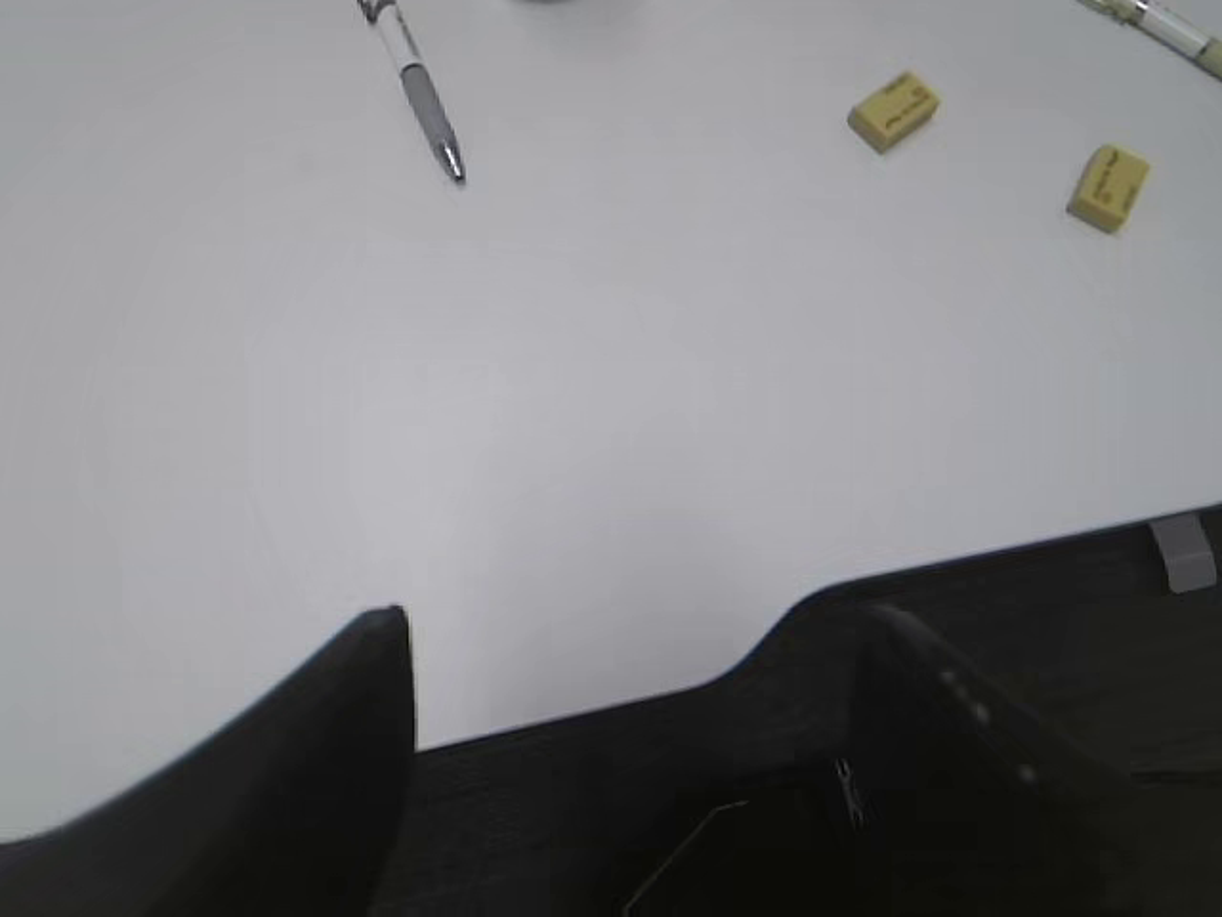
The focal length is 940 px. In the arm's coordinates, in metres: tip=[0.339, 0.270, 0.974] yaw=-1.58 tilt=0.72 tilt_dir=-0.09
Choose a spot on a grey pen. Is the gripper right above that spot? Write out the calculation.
Grey pen: at (417, 77)
Where the gripper would land: (552, 754)
Gap right in the image ~ -0.072 m
Gap up in the image ~ 0.257 m
Image right, in the arm's axes = (cos(yaw), sin(yaw)) = (cos(-1.58), sin(-1.58)) = (-0.009, -1.000)
Image up, in the arm's axes = (-sin(yaw), cos(yaw)) = (1.000, -0.009)
Move = gap right * image right + gap up * image up = -0.072 * (-0.009, -1.000) + 0.257 * (1.000, -0.009) = (0.258, 0.070) m
New position = tip + move = (0.339, 0.270) + (0.258, 0.070) = (0.597, 0.340) m
Length of the move = sqrt(0.258**2 + 0.070**2) = 0.267 m
Lined up (within 0.02 m)? 0.267 >= 0.02, so no
